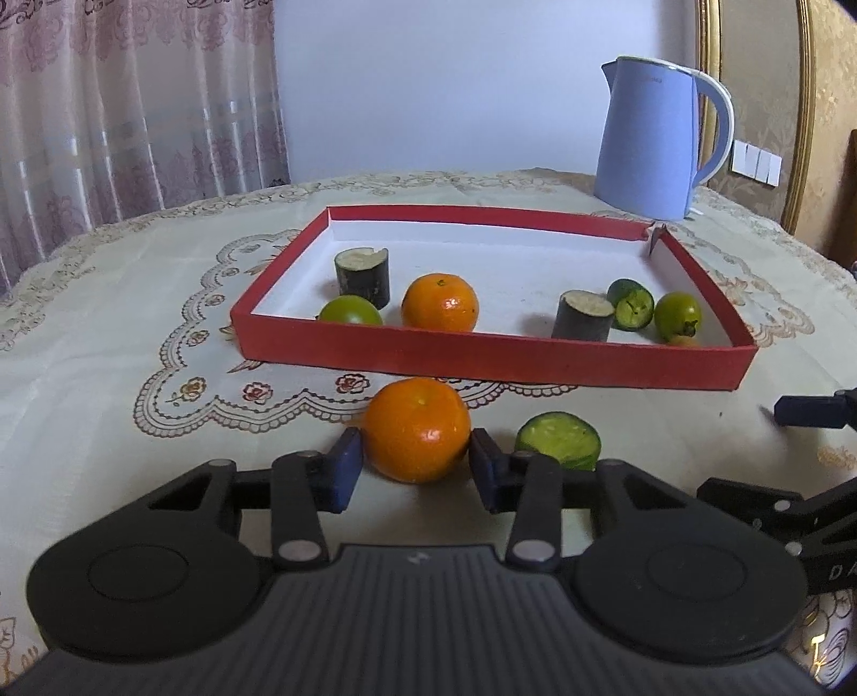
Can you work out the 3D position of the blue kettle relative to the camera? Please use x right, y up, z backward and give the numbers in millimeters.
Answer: (309, 229, -441)
